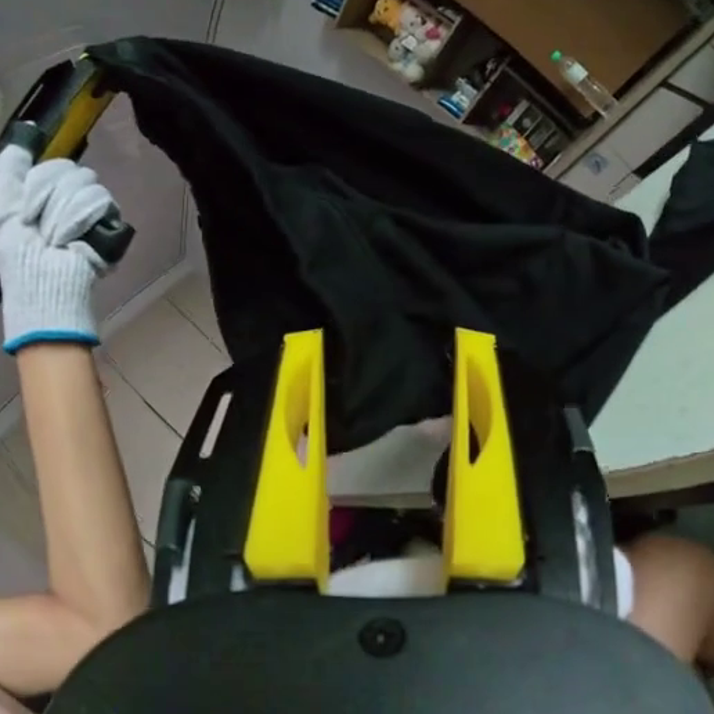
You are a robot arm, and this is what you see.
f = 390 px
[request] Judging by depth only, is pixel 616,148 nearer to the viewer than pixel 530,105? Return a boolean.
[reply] true
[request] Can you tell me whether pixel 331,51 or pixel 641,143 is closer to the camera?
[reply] pixel 641,143
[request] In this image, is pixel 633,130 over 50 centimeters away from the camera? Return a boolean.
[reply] true
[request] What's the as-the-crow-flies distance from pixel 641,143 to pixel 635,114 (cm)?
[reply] ~10.1 centimeters
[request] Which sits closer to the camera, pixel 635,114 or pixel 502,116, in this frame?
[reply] pixel 635,114
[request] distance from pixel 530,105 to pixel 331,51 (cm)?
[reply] ~127.1 centimeters
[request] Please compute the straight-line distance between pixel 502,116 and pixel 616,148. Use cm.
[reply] ~73.6 centimeters
